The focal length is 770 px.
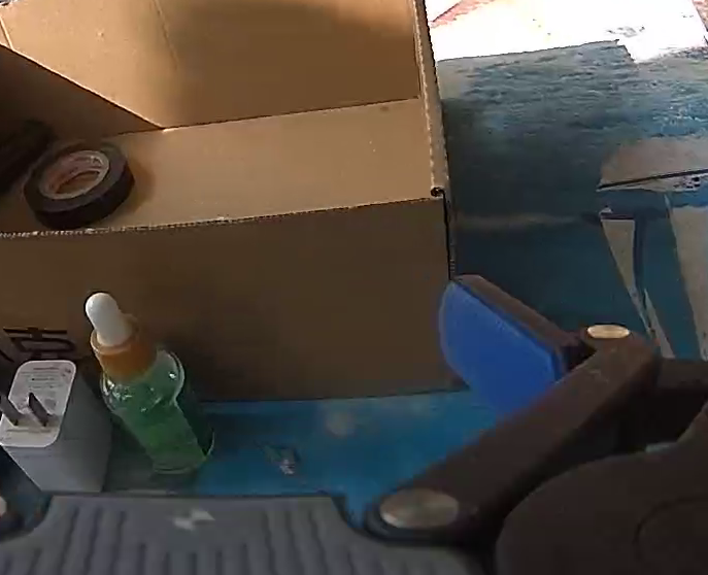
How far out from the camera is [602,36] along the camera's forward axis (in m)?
0.505

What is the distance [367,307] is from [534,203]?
0.516 feet

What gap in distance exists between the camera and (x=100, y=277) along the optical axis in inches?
11.22

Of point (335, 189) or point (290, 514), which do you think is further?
point (335, 189)

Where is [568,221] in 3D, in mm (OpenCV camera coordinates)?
(113, -31, 397)

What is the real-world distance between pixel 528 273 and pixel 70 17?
317mm

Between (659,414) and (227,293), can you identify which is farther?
(227,293)

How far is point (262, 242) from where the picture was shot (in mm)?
267

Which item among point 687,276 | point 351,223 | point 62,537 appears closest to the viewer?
point 62,537

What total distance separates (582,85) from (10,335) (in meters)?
0.366

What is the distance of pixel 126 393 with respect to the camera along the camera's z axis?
0.283 metres

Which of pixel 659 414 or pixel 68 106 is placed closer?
pixel 659 414

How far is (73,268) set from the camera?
281mm

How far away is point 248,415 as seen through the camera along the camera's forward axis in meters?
0.343

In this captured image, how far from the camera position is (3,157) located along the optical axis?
47.3 centimetres

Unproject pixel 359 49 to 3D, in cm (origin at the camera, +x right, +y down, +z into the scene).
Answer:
(0.5, -14.3, 45.6)

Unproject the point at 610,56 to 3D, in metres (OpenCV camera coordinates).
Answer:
(0.178, -0.145, 0.487)

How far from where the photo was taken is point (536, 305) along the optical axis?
36.4 cm

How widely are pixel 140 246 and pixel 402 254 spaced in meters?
0.093

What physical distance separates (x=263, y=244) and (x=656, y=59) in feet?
1.124

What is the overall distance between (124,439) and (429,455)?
0.441ft

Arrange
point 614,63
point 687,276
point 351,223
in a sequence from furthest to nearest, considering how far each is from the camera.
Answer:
point 614,63
point 687,276
point 351,223

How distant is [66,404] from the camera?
11.63 inches
